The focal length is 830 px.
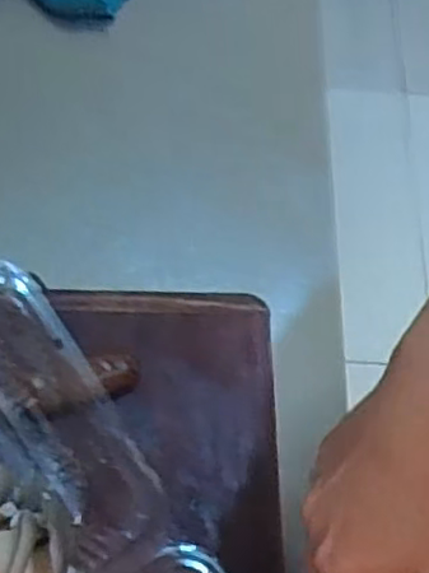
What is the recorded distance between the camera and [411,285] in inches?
73.82

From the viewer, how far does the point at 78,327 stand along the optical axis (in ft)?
1.74

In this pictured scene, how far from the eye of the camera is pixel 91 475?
472mm

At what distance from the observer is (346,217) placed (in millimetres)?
1830

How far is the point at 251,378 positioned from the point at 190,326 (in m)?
0.05

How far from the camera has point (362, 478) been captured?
1.117 feet

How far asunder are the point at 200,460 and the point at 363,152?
1363 mm

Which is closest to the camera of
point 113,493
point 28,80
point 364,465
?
point 364,465

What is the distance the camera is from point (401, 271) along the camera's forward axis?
187.0 cm

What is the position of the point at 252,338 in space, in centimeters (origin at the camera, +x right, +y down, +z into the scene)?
(2.4, 3.3, 53.1)

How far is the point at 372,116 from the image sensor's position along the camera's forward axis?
173.1 centimetres

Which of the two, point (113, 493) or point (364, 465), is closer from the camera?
point (364, 465)

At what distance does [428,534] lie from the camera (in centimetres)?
32.0

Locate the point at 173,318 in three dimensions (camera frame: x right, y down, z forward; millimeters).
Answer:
(-26, 21, 538)

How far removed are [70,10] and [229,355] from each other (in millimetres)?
319

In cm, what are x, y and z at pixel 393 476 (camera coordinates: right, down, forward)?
(7.1, 7.5, 33.0)

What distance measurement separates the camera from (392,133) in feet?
5.75

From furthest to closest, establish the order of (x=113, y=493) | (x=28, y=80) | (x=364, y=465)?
(x=28, y=80) → (x=113, y=493) → (x=364, y=465)

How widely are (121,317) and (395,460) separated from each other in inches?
9.65

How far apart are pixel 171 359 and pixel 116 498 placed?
9.7cm

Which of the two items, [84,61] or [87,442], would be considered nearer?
[87,442]

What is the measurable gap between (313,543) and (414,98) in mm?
1492

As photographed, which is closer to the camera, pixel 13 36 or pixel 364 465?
pixel 364 465
